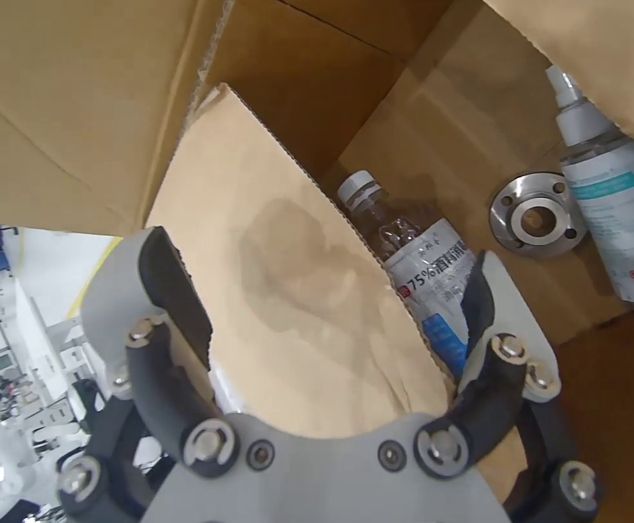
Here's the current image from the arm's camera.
Operator: From the camera, how far is the metal flange located at [535, 216] in cm? Answer in a sentence.
Robot: The range from the camera to the metal flange located at [535, 216] is 18.6 centimeters.
Operator: Give the depth of pixel [61, 278] relative to the camera. Give it in cm. Answer in a sentence.
Robot: Pixel [61, 278] appears at a camera distance of 330.2 centimeters.
Operator: In this picture, how far from the camera is pixel [127, 379] in cm? Answer in a sentence.
Robot: The camera sees pixel [127, 379] at a depth of 8.0 centimeters.
Operator: Looking at this photo, would you say pixel [182, 423] is nearer to the camera than pixel [341, 74]? Write 1 for yes and 0 for no.
Robot: 1
Operator: Judging from the image, how far is the metal flange located at [535, 216] from pixel [182, 423] in cm? Answer in a sentence.
Robot: From the metal flange located at [535, 216] to pixel [182, 423] it is 21.5 centimeters.
Operator: How far off is pixel [625, 170] from whoever took this picture in cm? Answer in a sentence.
Robot: Seen from the camera, pixel [625, 170] lies at a depth of 12.8 centimeters.
Operator: Give me the range from the camera to pixel [63, 428]. Give it in cm. Answer in a sentence.
Robot: Seen from the camera, pixel [63, 428] lies at a depth of 382.5 centimeters.
